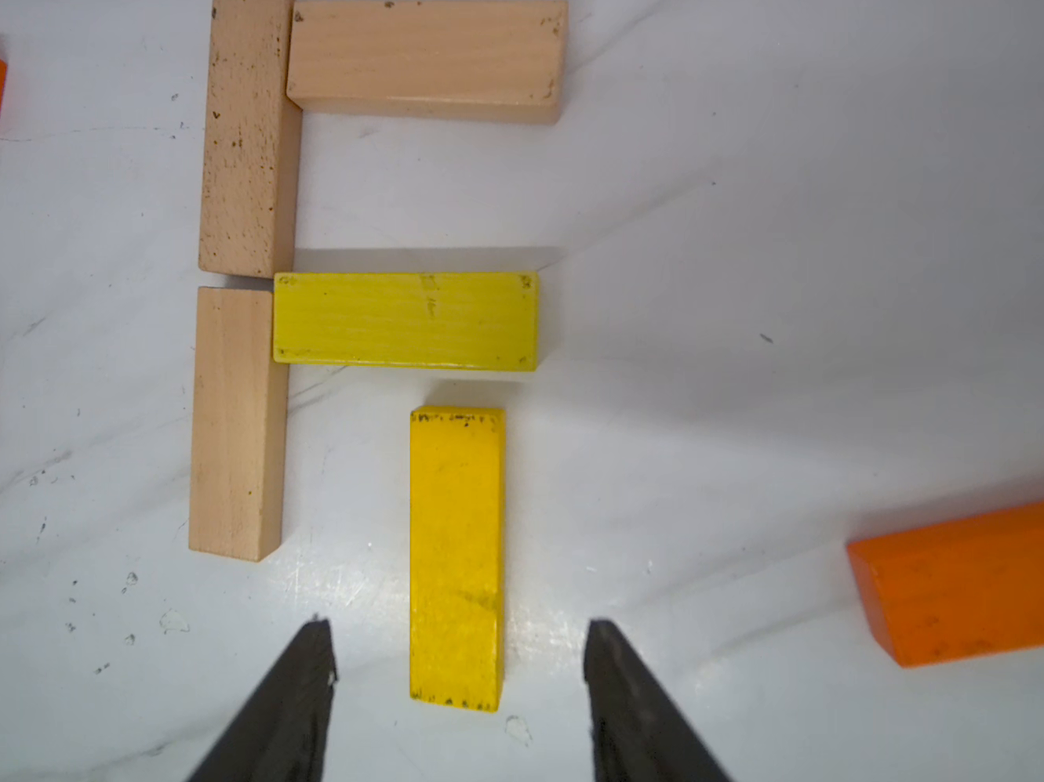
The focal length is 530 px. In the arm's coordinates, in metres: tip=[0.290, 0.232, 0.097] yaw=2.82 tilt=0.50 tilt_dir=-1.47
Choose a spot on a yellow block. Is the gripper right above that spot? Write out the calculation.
Yellow block: pixel (456, 550)
Going straight down, the gripper lands at: (506, 527)
Gap right in the picture ≈ -0.016 m
Gap up in the picture ≈ -0.008 m
Picture right, in the arm's axes = (cos(yaw), sin(yaw)) = (cos(2.82), sin(2.82)) = (-0.949, 0.316)
Picture up, in the arm's axes = (-sin(yaw), cos(yaw)) = (-0.316, -0.949)
Move = gap right × picture right + gap up × picture up = -0.016 × (-0.949, 0.316) + (-0.008) × (-0.316, -0.949) = (0.018, 0.003) m
Goal = tip + move = (0.290, 0.232) + (0.018, 0.003) = (0.308, 0.235) m
Length of the move = √(0.018² + 0.003²) = 0.018 m
Lined up (within 0.02 m)? 0.018 < 0.02, so yes
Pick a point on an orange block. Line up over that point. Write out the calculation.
Orange block: pixel (1038, 566)
Going straight down, the gripper lands at: (506, 527)
Gap right in the picture ≈ 0.138 m
Gap up in the picture ≈ 0.002 m
Picture right, in the arm's axes = (cos(yaw), sin(yaw)) = (cos(2.82), sin(2.82)) = (-0.949, 0.316)
Picture up, in the arm's axes = (-sin(yaw), cos(yaw)) = (-0.316, -0.949)
Move = gap right × picture right + gap up × picture up = 0.138 × (-0.949, 0.316) + 0.002 × (-0.316, -0.949) = (-0.132, 0.042) m
Goal = tip + move = (0.290, 0.232) + (-0.132, 0.042) = (0.158, 0.274) m
Length of the move = √((-0.132)² + 0.042²) = 0.139 m
Lined up before the move (within 0.02 m)? 0.139 ≥ 0.02, so no
